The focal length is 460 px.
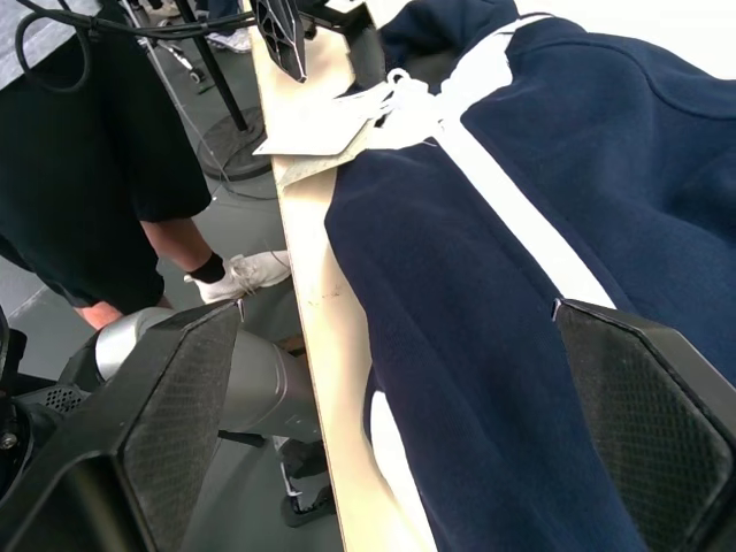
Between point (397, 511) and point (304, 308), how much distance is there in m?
0.11

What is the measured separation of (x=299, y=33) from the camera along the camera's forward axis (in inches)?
12.31

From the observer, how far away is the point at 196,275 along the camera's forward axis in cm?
100.2

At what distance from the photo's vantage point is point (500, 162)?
21.6 centimetres

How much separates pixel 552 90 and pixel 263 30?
21.1 cm

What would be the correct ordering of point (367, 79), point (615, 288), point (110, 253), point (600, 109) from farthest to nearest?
point (110, 253) > point (367, 79) > point (600, 109) > point (615, 288)

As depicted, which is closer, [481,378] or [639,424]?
[639,424]

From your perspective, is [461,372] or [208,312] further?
[461,372]

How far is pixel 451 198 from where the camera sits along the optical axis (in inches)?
8.19

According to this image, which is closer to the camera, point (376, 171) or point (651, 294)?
point (651, 294)

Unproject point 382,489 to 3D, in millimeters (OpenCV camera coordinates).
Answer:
(8, 82, 174)

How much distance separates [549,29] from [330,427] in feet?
0.83

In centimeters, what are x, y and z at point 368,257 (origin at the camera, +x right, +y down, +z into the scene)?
(0.3, -0.8, 19.9)

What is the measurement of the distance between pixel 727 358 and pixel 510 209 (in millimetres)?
91

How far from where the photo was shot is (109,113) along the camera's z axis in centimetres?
63.2

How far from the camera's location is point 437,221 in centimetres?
19.5

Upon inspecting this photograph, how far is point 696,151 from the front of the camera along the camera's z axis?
21.0cm

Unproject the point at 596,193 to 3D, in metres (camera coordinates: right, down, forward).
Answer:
(0.098, -0.034, 0.187)

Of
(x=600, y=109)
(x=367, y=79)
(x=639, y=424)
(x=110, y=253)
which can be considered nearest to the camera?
(x=639, y=424)

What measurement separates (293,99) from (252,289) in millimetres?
751

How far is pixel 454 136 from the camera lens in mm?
238

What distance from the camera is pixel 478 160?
220 millimetres

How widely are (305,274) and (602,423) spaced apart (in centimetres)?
18.5
